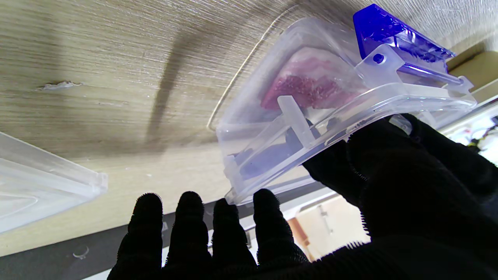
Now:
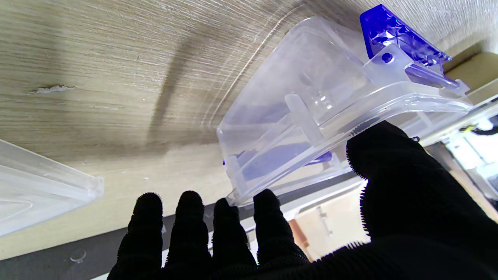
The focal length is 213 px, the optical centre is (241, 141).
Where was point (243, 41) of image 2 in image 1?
[247, 39]
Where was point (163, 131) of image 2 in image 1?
[166, 128]
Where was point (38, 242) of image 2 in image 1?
[41, 238]
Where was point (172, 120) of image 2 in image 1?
[175, 117]
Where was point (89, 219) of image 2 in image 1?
[92, 215]
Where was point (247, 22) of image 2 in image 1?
[251, 20]
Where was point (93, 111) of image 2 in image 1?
[98, 107]
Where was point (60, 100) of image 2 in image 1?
[67, 96]
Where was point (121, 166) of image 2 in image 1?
[125, 163]
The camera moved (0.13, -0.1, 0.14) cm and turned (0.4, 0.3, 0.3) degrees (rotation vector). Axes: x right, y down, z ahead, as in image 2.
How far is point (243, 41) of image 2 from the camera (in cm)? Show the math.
Match in image 1: (247, 39)
Lens distortion: small
Corrected for the turn = (247, 39) rotated by (-0.4, -0.3, -0.3) degrees = (245, 41)
Parallax in x = 245 − 243 = 2 px, too small to triangulate
Estimated depth ≈ 11.4 cm
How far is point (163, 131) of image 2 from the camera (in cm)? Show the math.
Match in image 1: (166, 128)
Lens distortion: small
Corrected for the turn = (166, 128) rotated by (-0.4, -0.3, -0.3) degrees = (165, 130)
Parallax in x = 165 − 163 = 2 px, too small to triangulate
Estimated depth ≈ 16.3 cm
